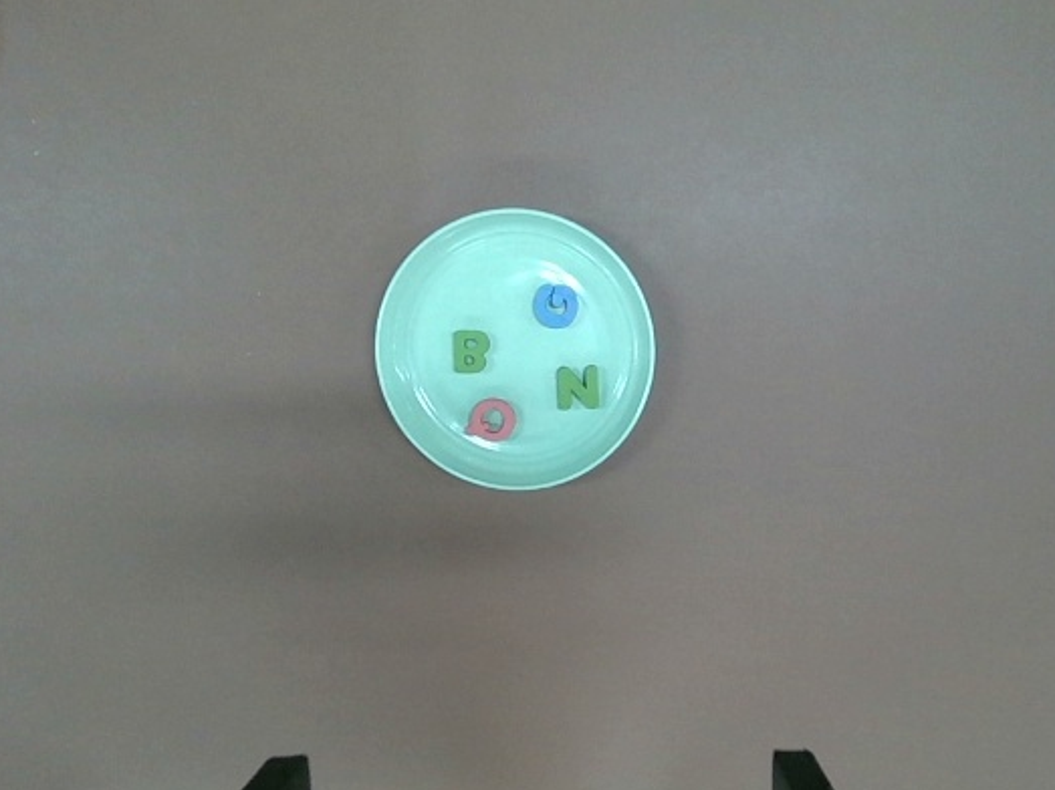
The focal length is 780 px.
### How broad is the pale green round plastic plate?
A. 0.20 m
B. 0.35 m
A. 0.20 m

